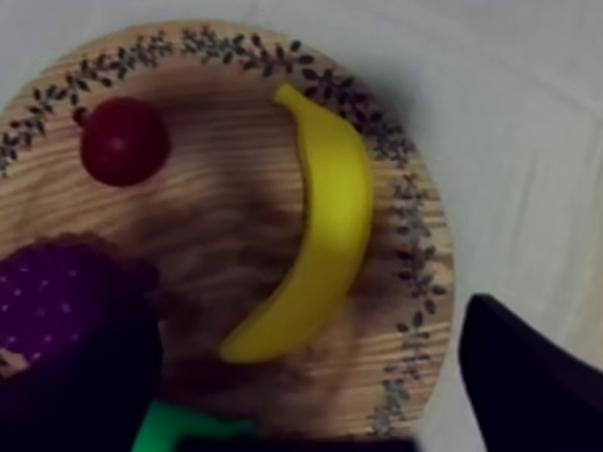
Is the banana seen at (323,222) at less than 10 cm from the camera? No
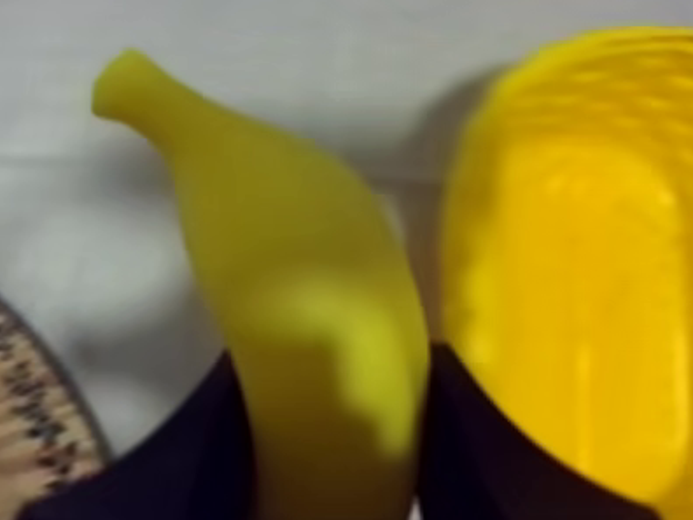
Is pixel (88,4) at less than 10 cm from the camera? No
